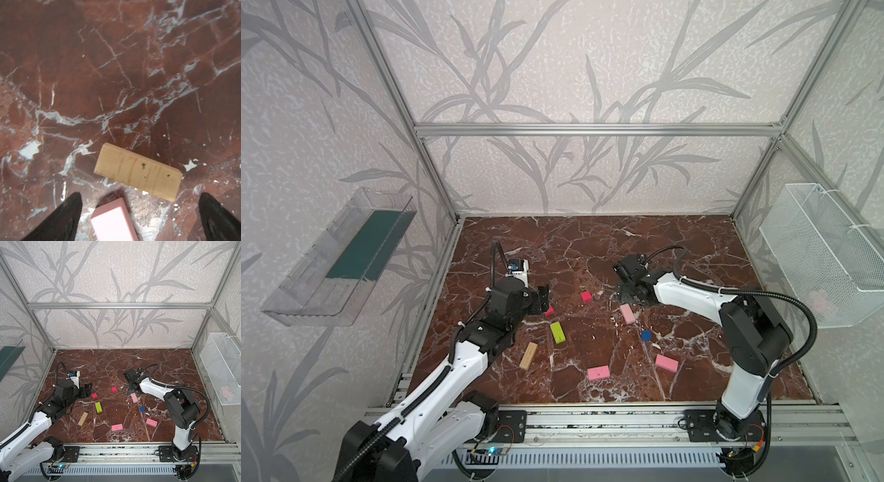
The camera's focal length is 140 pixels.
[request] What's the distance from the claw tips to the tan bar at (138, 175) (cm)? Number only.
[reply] 2.7
